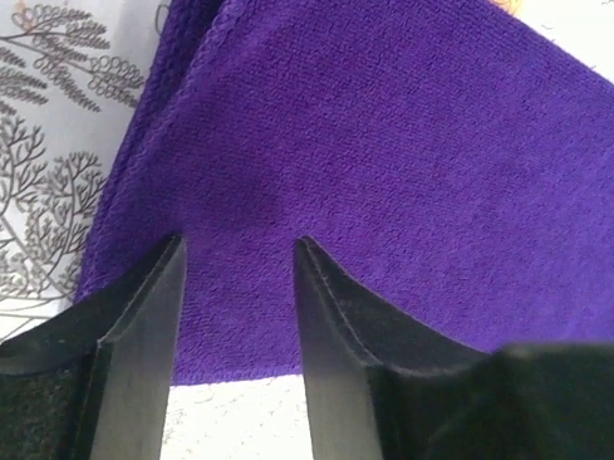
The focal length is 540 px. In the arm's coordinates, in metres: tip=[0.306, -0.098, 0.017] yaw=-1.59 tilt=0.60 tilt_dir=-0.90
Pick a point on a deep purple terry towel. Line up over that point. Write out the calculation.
Deep purple terry towel: at (364, 117)
Where the gripper would land: (221, 227)
Error right in the image ≈ 0.048 m
Error up in the image ≈ 0.026 m
Image right, in the arm's axes = (cos(yaw), sin(yaw)) = (cos(-1.59), sin(-1.59)) = (-0.019, -1.000)
Image up, in the arm's axes = (-sin(yaw), cos(yaw)) = (1.000, -0.019)
Move = error right × image right + error up × image up = 0.048 × (-0.019, -1.000) + 0.026 × (1.000, -0.019) = (0.025, -0.048) m
Goal = tip + move = (0.306, -0.098) + (0.025, -0.048) = (0.331, -0.146) m
Distance to move = √(0.025² + (-0.048)²) = 0.054 m
Lined up before the move (within 0.02 m)? 0.054 ≥ 0.02, so no
